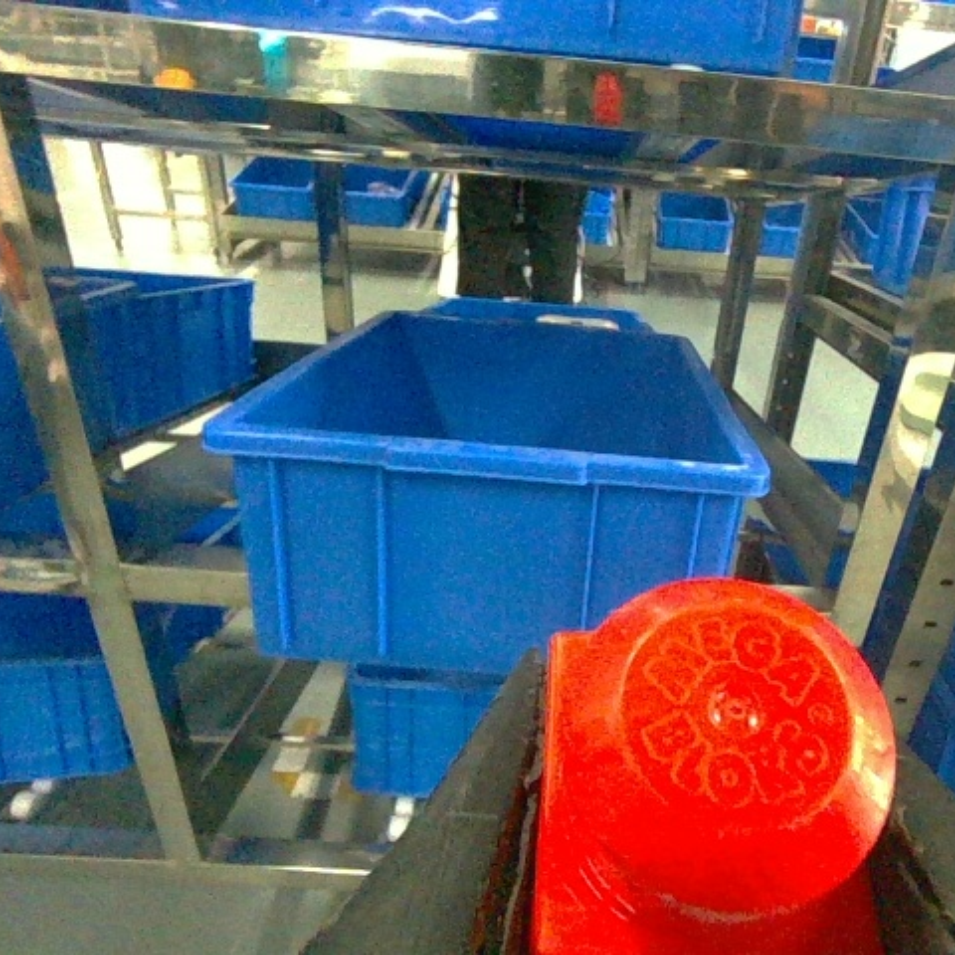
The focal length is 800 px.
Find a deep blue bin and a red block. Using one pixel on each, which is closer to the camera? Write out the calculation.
Deep blue bin: pixel (462, 488), depth ≈ 49.2 cm
Red block: pixel (719, 784), depth ≈ 6.5 cm
Comparison: 6.5 < 49.2
Closer to the camera: red block
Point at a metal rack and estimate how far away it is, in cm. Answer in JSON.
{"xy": [34, 70], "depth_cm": 48.4}
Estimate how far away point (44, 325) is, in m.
0.57
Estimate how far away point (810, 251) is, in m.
1.22
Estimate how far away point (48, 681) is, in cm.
92.4
